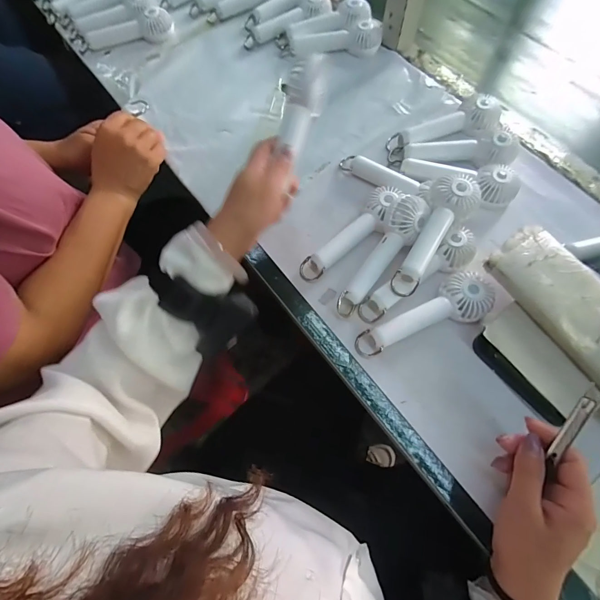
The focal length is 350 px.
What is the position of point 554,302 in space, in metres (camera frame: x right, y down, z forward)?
(0.257, 0.003, 0.350)

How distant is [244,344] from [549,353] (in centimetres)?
86.4

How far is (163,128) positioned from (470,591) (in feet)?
2.19

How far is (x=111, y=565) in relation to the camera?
6.39 inches

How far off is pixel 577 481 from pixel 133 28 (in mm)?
868

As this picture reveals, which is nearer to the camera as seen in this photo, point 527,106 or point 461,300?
point 461,300

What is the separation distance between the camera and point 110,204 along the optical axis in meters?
0.45

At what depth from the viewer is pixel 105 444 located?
11.51 inches

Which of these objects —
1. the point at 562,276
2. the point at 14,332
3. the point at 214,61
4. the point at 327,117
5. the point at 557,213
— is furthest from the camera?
the point at 214,61

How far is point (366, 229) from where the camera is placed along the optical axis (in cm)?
43.1

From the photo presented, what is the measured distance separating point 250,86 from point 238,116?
0.06m

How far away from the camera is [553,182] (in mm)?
472

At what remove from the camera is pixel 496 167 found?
1.443ft

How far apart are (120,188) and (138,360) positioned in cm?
26.4

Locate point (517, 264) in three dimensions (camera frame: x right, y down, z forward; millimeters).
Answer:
(227, -37, 364)

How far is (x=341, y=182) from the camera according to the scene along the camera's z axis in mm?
480

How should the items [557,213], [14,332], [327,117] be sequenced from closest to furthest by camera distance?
[14,332], [557,213], [327,117]

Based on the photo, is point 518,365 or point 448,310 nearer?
point 518,365

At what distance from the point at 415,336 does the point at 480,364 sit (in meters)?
0.07

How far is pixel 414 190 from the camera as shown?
443mm

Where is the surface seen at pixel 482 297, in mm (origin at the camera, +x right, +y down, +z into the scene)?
(197, -3, 375)

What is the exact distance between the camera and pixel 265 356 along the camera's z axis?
1087 mm
